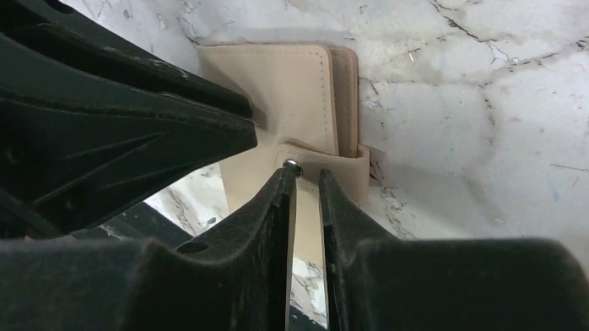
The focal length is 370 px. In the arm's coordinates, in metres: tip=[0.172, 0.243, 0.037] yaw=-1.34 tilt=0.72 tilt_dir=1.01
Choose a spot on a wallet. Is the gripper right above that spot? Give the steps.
Wallet: at (295, 79)
Going straight down, the gripper lands at: (336, 154)
Gap right in the picture: about -0.010 m
Gap up in the picture: about 0.037 m
Picture right, in the arm's axes = (cos(yaw), sin(yaw)) = (cos(-1.34), sin(-1.34)) = (0.229, -0.973)
Picture up, in the arm's axes = (-sin(yaw), cos(yaw)) = (0.973, 0.229)
Move = gap right * picture right + gap up * picture up = -0.010 * (0.229, -0.973) + 0.037 * (0.973, 0.229) = (0.034, 0.018) m
Goal = tip + move = (0.172, 0.243) + (0.034, 0.018) = (0.206, 0.261) m
Distance to move = sqrt(0.034^2 + 0.018^2) = 0.038 m
Lined up (within 0.02 m)? 0.038 >= 0.02, so no
